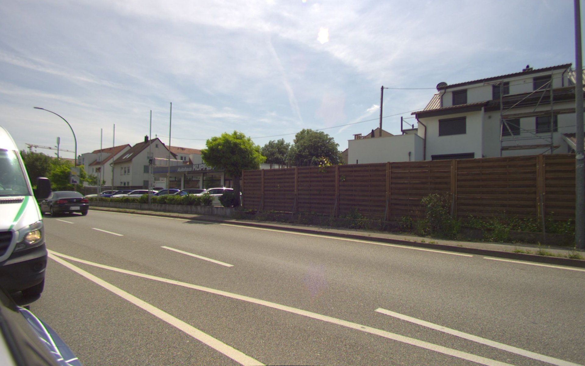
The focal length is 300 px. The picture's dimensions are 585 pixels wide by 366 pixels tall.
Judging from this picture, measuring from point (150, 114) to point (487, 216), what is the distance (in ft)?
73.0

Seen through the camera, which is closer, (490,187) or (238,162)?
(490,187)

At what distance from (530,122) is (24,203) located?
2583 centimetres

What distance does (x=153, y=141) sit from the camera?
197 ft

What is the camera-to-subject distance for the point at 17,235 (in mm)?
3610

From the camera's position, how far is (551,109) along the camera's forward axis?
18.4 metres

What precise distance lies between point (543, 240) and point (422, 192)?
2.92m

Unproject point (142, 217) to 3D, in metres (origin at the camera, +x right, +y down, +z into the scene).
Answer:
(-8.36, 1.95, 17.44)

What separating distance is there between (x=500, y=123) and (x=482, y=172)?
55.5 ft

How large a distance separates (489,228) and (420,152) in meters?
15.0

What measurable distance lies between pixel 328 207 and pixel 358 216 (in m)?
1.24

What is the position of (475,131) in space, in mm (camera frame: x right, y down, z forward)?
(12613, -3281, 20425)

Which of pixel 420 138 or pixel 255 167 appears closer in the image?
pixel 255 167

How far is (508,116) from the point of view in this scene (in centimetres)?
1975

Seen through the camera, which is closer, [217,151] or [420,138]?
[217,151]

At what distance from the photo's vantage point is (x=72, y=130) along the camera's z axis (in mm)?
32596

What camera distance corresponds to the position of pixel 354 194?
34.1 ft

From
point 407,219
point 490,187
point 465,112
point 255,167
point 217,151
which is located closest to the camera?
point 490,187

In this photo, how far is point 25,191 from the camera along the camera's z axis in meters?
4.31

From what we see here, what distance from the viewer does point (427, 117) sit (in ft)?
71.5

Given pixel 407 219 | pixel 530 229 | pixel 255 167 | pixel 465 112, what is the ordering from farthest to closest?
1. pixel 465 112
2. pixel 255 167
3. pixel 407 219
4. pixel 530 229

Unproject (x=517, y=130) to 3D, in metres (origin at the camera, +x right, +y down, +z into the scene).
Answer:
(15.72, -3.40, 20.79)

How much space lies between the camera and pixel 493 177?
7.86m
